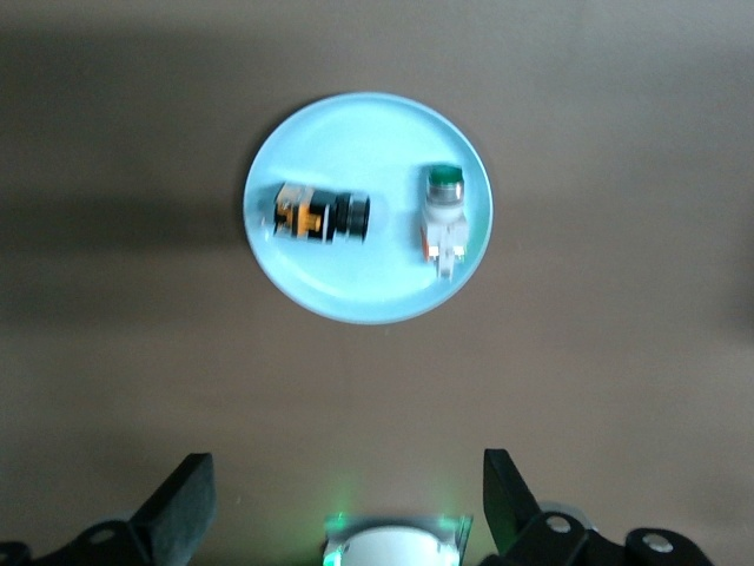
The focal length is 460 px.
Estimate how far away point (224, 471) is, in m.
0.54
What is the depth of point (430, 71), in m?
0.30
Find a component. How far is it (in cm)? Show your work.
Position in the image: (312, 212)
Edges: (275, 207), (367, 222)
Span in pixels = sqrt((367 - 275)**2 + (222 - 207)**2) = 93 px
Real span ~ 6.6 cm
Distance from the camera = focal length * real span / span in pixels = 460 * 6.6 / 93 = 32.6 cm
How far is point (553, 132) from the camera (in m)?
0.33
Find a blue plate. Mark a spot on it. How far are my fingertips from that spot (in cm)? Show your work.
Where the fingertips would meet: at (352, 460), depth ~ 16.4 cm
Blue plate: at (372, 144), depth ~ 32.7 cm
Forward = object depth - fingertip depth = 32.7 - 16.4 = 16.3 cm
Right of the fingertips ~ 0.5 cm
Down from the fingertips ~ -16.5 cm
Distance = sqrt(forward**2 + right**2 + down**2) = sqrt(16.3**2 + 0.5**2 + (-16.5)**2) = 23.2 cm
